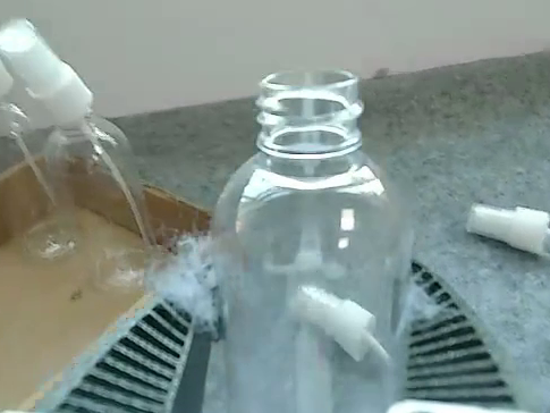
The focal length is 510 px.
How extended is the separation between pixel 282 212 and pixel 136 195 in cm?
18.9

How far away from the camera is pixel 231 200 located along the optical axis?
0.117 meters

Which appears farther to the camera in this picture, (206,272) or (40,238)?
(40,238)

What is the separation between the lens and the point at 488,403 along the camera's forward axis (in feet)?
0.281

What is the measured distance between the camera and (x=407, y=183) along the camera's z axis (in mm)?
359

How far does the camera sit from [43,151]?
10.86 inches

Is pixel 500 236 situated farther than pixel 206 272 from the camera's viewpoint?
Yes

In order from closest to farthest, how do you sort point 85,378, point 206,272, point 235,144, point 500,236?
point 85,378
point 206,272
point 500,236
point 235,144

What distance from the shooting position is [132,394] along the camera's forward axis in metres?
0.091

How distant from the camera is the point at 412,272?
0.390 ft

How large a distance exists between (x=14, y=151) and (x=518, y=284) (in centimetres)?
27.8

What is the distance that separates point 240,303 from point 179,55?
363mm

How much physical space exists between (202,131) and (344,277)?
1.117ft

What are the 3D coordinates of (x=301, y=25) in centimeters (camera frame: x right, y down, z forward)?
(2.3, -15.7, 44.4)

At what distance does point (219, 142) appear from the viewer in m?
0.414

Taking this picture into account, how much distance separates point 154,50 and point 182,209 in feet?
0.659

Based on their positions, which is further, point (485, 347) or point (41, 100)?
point (41, 100)

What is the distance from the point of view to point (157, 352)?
10.1 cm

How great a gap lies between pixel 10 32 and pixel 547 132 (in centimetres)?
37.3

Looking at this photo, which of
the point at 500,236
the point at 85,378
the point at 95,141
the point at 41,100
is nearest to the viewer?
the point at 85,378

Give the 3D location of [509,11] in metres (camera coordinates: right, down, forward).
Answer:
(0.217, -0.180, 0.482)

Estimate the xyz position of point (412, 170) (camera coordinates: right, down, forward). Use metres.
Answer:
(0.098, -0.026, 0.371)

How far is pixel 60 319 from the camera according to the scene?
0.274m
